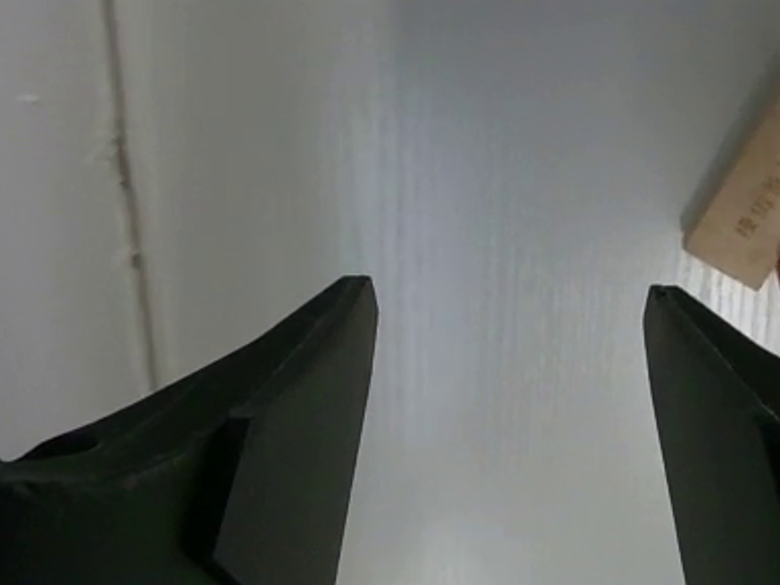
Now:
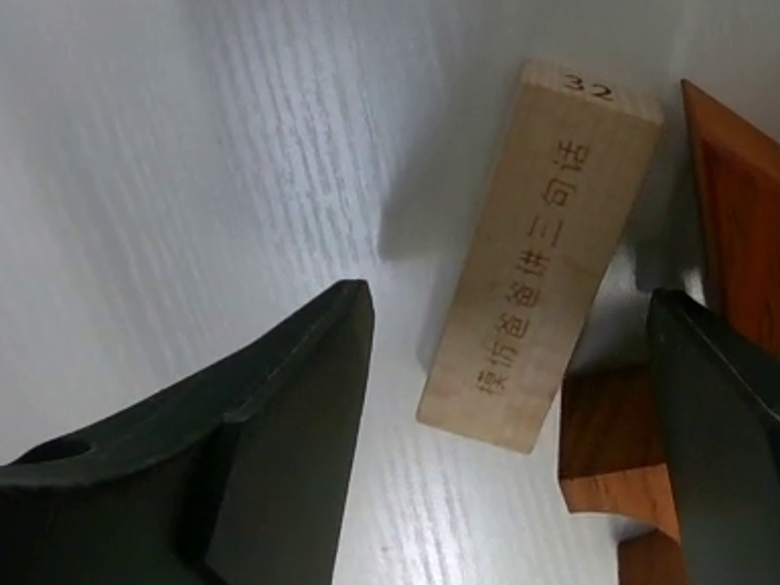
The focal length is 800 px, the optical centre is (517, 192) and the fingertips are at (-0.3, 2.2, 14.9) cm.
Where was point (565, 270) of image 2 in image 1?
out of view
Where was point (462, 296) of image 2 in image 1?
[744, 158]
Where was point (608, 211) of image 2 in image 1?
out of view
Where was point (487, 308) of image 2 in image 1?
[759, 169]
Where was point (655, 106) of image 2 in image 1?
out of view
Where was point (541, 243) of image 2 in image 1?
out of view
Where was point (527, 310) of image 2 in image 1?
out of view
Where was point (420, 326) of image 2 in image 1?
[700, 180]
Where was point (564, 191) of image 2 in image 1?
out of view
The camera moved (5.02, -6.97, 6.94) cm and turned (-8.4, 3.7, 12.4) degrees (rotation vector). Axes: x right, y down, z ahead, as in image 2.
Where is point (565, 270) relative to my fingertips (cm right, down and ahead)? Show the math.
Match in image 1: out of view, so can't triangulate
Depth by eye ≈ 13.7 cm
Right of the camera = (x - centre x) * depth / focal length = (565 - 517) * 13.7 / 800 = 0.8 cm
Down from the camera = (y - centre y) * depth / focal length = (270 - 192) * 13.7 / 800 = 1.3 cm
Offset = (right, down, depth) - fingertips = (0.8, 1.3, 13.7) - (-0.3, 2.2, 14.9) = (1.1, -0.9, -1.2) cm
Would the fingertips close on that exact spot? maybe
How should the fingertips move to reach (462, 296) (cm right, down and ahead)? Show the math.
Match in image 1: (744, 158)
Lens distortion: small
Without the rotation = (744, 158) rotated by (8.4, -3.7, -12.4) degrees = (668, -2)
Disparity in y = -2 - 296 = -298 px
Pixels from centre = -2 - 192 = -194 px
Depth = (focal length * move down - pixels from centre * move ahead) / disparity = (800 * (-6.97) - (-194) * 6.94) / (-298) = (-5576 - (-1346.36)) / (-298) = -4229.64 / (-298) = 14.2 cm
Right of the camera = (x - centre x) * depth / focal length = (462 - 517) * 14.2 / 800 = -1.0 cm
Down from the camera = (y - centre y) * depth / focal length = (296 - 192) * 14.2 / 800 = 1.8 cm
Offset = (right, down, depth) - fingertips = (-1.0, 1.8, 14.2) - (-0.3, 2.2, 14.9) = (-0.7, -0.4, -0.7) cm
Would the fingertips close on that exact spot? yes
